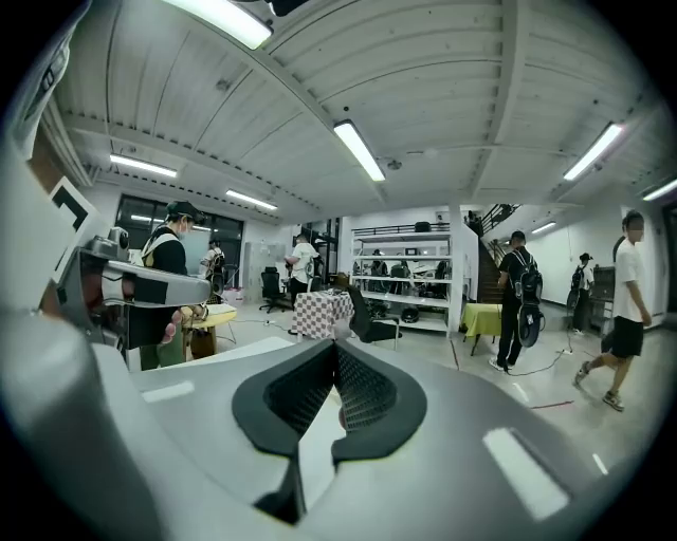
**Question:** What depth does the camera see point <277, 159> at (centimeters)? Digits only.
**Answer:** 231.5

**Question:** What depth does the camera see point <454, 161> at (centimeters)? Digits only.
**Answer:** 198.0

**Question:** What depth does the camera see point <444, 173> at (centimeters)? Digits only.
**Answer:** 236.3

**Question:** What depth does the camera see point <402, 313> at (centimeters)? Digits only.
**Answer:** 301.6

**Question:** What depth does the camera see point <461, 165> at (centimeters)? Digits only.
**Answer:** 201.9

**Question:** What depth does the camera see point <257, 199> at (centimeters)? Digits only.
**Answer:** 316.7

